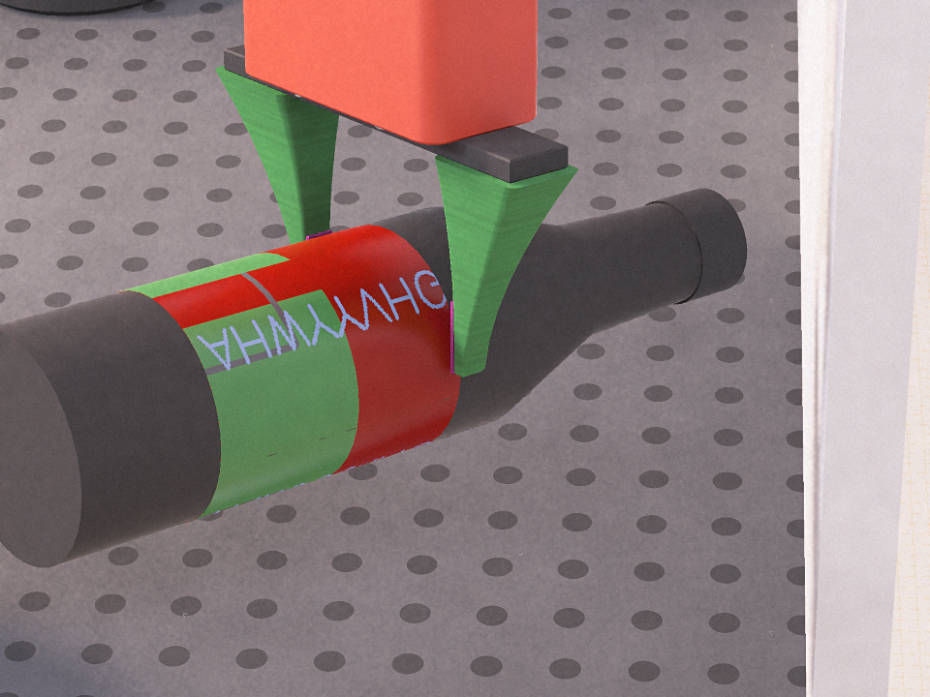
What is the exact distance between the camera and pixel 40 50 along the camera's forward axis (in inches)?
48.31

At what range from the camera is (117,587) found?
3.140ft

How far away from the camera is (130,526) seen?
766 mm

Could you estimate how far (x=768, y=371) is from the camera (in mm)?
1040

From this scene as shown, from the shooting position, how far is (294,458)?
0.79 metres

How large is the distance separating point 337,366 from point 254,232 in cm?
33.3

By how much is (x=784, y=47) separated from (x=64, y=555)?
529 mm

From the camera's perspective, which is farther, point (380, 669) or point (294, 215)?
point (380, 669)

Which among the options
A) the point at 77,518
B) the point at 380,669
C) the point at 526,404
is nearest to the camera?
the point at 77,518

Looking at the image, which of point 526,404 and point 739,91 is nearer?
point 526,404

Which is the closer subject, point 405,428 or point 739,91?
point 405,428

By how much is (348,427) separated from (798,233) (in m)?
0.35

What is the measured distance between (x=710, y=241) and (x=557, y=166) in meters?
0.12

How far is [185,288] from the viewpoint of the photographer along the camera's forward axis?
785 millimetres

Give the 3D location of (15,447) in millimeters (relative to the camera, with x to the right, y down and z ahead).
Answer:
(-109, 24, 768)

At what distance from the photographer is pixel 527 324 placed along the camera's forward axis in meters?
0.83

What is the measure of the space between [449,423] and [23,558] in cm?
11.8

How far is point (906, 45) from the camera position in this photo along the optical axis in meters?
0.74

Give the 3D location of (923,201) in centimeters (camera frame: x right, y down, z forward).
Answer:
(37.6, -12.0, 260.0)

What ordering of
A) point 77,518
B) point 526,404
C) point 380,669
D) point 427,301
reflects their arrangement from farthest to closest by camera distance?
1. point 526,404
2. point 380,669
3. point 427,301
4. point 77,518

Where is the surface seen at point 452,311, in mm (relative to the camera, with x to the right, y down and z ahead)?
(-3, -9, 805)

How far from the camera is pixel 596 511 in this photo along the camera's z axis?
0.98 m
